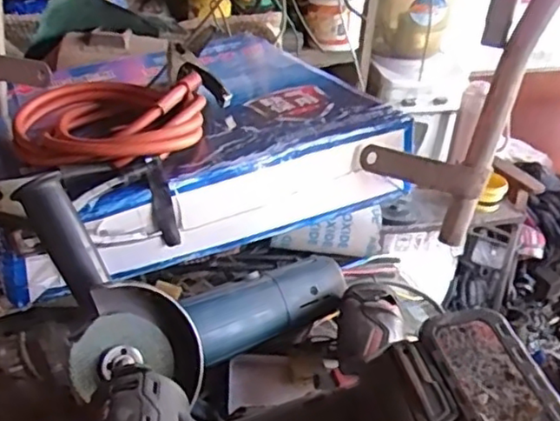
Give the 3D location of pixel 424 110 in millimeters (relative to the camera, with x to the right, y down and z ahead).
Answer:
(416, -288, 1903)

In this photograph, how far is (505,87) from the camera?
565mm

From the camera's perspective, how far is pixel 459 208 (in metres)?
0.609

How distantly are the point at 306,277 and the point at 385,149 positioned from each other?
15.1 centimetres

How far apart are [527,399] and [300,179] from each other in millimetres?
330

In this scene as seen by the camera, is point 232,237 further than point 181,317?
Yes

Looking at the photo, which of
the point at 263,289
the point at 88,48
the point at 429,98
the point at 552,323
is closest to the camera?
the point at 263,289

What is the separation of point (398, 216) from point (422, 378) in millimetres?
1598

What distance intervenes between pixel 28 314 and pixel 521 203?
1.732 metres

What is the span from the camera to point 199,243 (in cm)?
58.9

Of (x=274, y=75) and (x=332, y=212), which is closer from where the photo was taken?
(x=332, y=212)

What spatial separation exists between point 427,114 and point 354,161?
1.344 meters

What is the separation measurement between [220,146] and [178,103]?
2.58 inches

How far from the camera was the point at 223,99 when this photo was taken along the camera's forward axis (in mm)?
694

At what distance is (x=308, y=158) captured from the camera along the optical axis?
0.606m

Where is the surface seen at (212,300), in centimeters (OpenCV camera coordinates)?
(-5.6, 7.4, 51.8)

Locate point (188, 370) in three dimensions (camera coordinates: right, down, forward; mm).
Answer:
(-67, 118, 459)

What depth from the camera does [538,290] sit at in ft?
7.499

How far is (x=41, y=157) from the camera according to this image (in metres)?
0.597

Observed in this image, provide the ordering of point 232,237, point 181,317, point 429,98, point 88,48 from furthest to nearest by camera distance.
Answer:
point 429,98 → point 88,48 → point 232,237 → point 181,317

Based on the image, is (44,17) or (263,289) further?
(44,17)

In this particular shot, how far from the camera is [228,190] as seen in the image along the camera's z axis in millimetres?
577

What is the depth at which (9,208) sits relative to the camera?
510 millimetres
